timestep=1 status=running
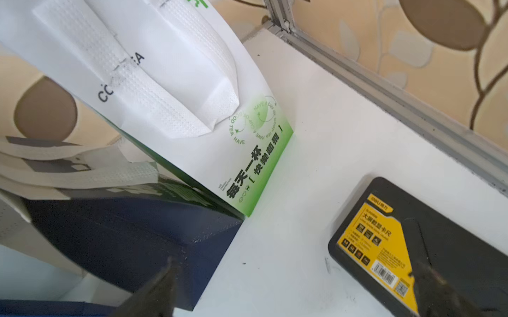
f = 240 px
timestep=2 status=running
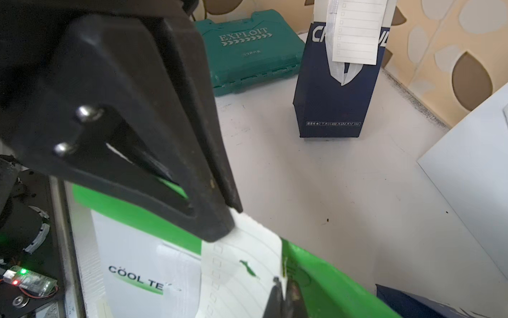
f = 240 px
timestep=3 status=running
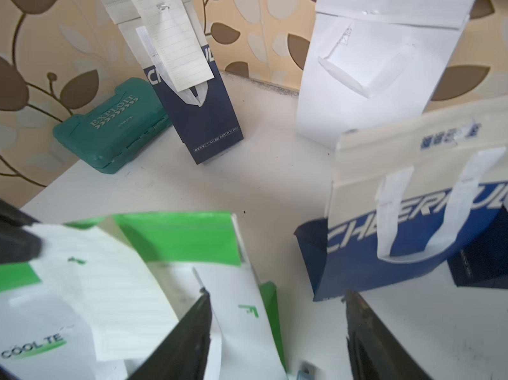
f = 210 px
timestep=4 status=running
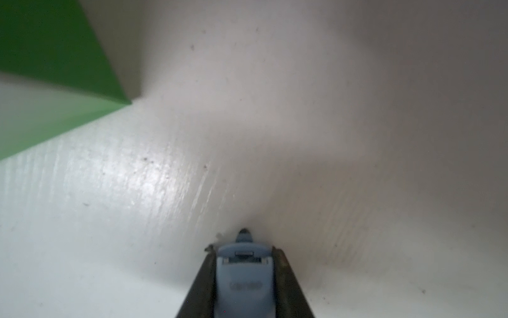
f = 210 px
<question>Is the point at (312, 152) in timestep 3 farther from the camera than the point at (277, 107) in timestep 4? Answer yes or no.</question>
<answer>Yes.</answer>
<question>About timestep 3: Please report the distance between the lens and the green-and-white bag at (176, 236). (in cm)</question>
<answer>13.4</answer>
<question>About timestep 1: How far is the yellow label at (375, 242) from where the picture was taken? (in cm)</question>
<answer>20.7</answer>
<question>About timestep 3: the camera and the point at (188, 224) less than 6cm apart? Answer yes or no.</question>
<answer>No.</answer>
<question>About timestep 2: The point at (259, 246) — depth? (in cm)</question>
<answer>10.3</answer>
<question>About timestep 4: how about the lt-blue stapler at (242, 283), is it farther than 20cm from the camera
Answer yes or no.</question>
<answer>No.</answer>
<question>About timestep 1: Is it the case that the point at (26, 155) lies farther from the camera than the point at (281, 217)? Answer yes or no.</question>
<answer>No.</answer>
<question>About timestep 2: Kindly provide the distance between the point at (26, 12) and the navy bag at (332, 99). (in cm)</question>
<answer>39.7</answer>
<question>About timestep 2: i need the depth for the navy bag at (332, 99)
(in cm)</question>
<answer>40.8</answer>
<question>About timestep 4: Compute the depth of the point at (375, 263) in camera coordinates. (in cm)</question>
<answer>11.4</answer>
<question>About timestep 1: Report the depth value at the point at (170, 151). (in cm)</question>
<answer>20.5</answer>
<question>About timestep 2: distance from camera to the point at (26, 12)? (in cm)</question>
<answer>6.8</answer>
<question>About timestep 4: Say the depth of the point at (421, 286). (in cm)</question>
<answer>12.0</answer>
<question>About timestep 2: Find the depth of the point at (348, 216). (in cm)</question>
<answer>38.2</answer>
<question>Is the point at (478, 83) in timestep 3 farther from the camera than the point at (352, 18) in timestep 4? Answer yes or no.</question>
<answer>Yes.</answer>
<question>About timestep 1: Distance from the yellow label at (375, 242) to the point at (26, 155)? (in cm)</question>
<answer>28.1</answer>
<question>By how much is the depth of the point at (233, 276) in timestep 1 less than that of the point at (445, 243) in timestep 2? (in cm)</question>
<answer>8.4</answer>
